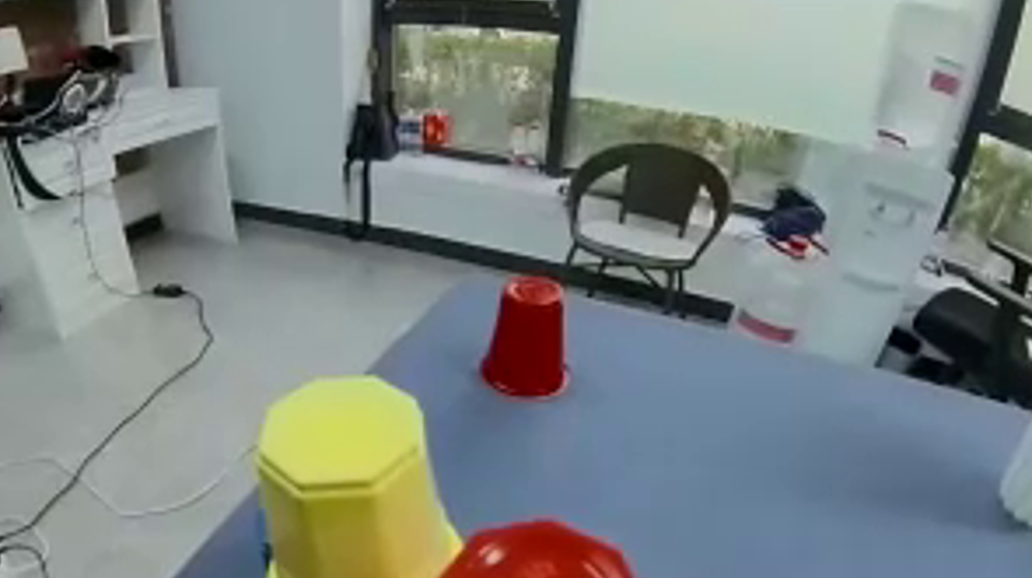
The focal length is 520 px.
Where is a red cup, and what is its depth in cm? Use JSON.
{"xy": [522, 366], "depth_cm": 40.5}
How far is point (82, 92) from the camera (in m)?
1.373
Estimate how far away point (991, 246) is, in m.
1.498
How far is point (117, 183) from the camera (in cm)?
212.7
